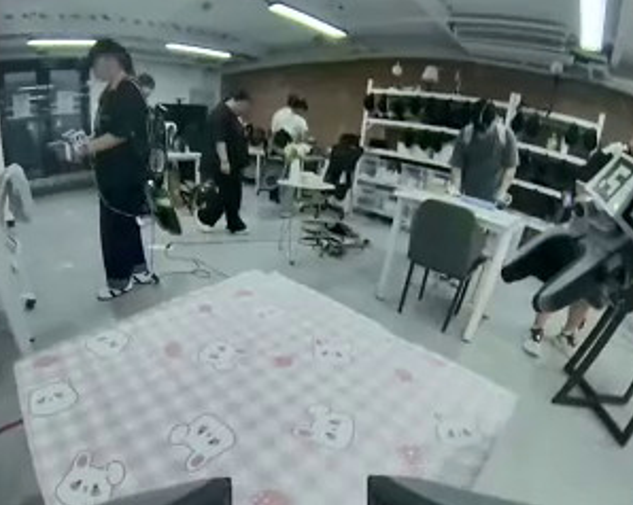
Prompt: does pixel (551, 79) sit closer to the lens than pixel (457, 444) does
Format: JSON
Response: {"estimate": false}

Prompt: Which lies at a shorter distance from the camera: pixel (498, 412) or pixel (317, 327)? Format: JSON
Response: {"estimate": "pixel (498, 412)"}

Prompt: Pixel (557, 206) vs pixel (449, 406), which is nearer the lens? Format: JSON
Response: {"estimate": "pixel (449, 406)"}

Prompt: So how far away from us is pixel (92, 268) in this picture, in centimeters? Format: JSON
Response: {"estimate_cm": 221.2}

